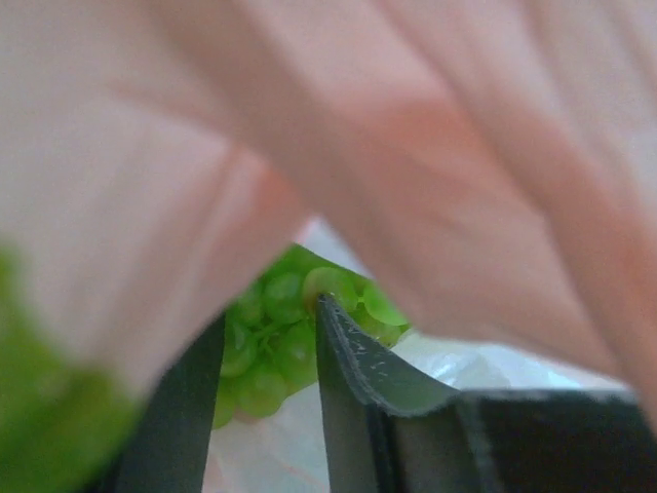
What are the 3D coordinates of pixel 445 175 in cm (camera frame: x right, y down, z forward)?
(5.0, -3.1, 19.8)

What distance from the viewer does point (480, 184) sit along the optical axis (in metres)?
0.202

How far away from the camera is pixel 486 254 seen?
0.201 m

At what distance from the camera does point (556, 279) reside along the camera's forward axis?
8.19 inches

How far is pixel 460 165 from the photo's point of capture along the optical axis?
0.656 ft

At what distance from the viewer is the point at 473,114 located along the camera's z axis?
0.201m

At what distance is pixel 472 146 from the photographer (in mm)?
201

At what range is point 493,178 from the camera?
203 millimetres

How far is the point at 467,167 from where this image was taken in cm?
20.1

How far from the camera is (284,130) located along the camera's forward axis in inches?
6.77

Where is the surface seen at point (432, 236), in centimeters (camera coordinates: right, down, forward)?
(4.4, -0.4, 19.3)

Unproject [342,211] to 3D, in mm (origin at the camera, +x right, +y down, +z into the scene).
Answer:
(5, -14, 178)
